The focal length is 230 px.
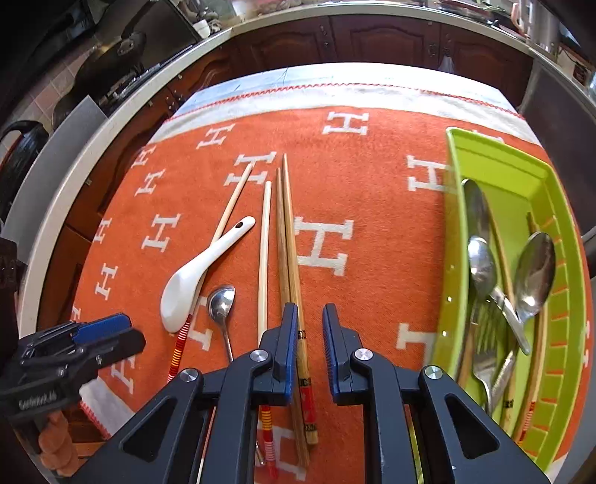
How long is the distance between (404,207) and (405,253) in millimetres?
39

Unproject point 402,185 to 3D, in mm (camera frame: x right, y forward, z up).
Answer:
(78, 172, 57)

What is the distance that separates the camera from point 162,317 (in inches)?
6.20

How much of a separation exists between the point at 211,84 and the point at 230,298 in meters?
0.727

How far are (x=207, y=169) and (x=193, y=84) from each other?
0.503 metres

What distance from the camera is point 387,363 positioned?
7.3 centimetres

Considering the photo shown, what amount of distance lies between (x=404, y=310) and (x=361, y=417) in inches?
2.93

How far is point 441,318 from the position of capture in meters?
0.122

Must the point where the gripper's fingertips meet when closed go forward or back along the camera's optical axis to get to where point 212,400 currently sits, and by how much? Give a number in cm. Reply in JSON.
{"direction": "back", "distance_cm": 6.6}

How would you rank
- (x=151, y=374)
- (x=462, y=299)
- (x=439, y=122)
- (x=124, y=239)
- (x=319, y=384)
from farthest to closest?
(x=124, y=239) → (x=439, y=122) → (x=151, y=374) → (x=319, y=384) → (x=462, y=299)

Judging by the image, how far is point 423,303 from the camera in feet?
0.440

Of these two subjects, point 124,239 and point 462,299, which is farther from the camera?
point 124,239

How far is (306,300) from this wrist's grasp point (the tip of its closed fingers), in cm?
2.3

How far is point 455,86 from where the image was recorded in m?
0.233

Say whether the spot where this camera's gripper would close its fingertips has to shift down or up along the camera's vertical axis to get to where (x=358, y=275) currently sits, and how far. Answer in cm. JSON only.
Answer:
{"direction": "up", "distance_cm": 2.3}

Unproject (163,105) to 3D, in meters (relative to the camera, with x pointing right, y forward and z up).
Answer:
(-0.358, 0.392, 0.369)

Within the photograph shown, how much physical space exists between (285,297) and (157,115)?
0.558 m

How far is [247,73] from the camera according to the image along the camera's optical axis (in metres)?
0.674

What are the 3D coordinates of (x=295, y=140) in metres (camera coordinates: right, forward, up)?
(-0.013, 0.218, 0.119)

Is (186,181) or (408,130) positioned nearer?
(408,130)

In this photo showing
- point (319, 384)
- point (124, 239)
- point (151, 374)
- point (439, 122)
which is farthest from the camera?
point (124, 239)

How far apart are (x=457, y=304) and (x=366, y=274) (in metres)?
0.068

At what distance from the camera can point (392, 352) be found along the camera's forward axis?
0.126m

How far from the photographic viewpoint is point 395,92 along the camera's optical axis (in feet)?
0.765

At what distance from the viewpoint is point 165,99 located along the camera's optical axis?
391 mm

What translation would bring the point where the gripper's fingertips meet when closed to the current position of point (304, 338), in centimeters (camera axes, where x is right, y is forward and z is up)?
(-0.3, 1.0, -1.6)

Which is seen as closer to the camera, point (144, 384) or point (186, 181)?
point (144, 384)
